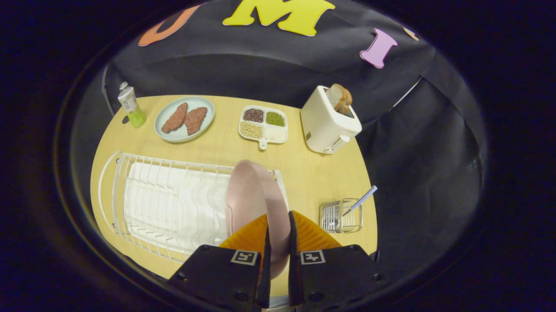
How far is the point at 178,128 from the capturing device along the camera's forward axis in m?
0.351

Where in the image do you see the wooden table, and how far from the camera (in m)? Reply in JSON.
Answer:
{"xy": [312, 178], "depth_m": 0.441}

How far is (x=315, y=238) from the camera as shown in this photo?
8.8cm

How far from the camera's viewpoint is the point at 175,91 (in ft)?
1.330

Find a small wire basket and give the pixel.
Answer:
[341,216]

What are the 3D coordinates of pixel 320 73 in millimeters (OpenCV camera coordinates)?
(166, -422, 471)

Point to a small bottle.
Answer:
(132, 105)

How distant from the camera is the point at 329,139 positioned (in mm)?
408

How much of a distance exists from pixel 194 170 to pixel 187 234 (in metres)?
0.191

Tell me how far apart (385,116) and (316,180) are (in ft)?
2.472

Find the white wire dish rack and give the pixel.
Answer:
[164, 199]

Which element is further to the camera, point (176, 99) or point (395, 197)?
point (395, 197)

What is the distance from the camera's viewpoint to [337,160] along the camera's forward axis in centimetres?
51.8

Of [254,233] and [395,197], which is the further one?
[395,197]

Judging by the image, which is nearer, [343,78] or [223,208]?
[223,208]

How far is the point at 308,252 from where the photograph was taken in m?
0.066

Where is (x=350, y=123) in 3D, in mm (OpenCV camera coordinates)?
(197, -119, 357)

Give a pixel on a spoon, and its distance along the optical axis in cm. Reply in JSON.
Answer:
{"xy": [360, 200], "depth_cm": 28.4}

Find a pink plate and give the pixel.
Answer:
(249, 190)

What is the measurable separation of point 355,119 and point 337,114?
6.7cm

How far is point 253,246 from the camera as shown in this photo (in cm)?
8.0

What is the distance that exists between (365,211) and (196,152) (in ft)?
2.080

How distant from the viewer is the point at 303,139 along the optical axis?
20.16 inches
